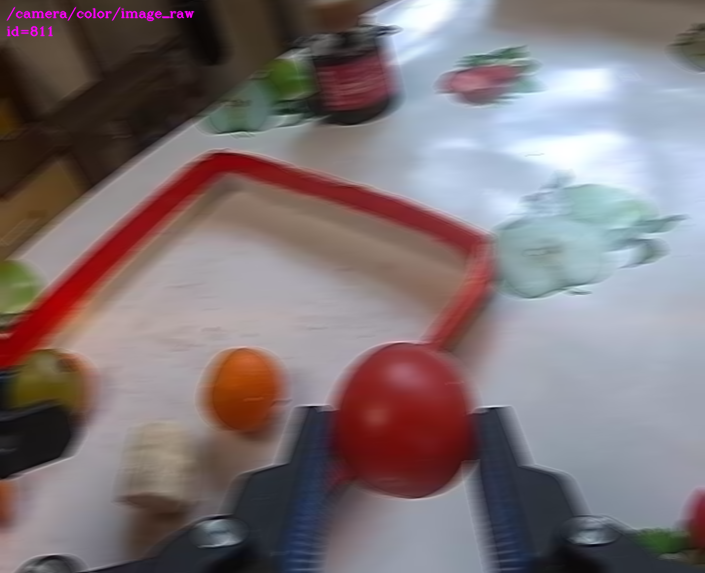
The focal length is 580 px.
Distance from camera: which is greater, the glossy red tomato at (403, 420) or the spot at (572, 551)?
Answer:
The glossy red tomato at (403, 420)
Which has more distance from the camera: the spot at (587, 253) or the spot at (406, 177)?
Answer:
The spot at (406, 177)
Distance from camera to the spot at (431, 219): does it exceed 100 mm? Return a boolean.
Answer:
True
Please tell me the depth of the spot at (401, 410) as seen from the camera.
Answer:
About 110 mm
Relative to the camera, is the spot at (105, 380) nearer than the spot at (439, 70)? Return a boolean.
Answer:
True
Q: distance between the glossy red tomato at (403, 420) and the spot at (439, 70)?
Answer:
About 370 mm
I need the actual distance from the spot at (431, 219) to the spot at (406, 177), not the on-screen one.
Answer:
About 82 mm
